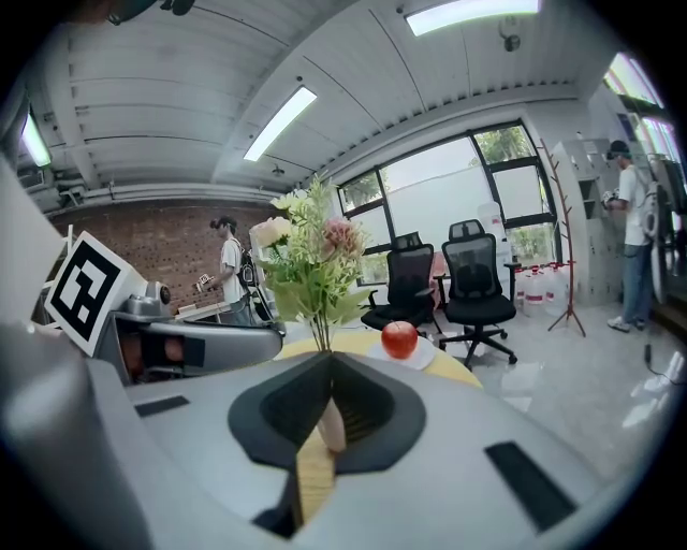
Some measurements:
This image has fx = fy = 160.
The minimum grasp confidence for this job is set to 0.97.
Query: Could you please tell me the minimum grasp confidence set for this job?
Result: 0.97
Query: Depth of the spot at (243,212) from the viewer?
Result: It's 2.71 meters away.
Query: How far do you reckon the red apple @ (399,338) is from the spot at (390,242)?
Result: About 2.76 meters, straight-line.
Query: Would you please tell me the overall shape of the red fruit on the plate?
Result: Roughly round
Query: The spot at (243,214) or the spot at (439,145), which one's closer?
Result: Going with the spot at (439,145).
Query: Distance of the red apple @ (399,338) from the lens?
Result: Roughly 0.31 meters.
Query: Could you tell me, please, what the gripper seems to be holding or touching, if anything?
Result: Possibly the vase with flowers
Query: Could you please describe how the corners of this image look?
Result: The corners are dark, as is common with a fisheye lens.
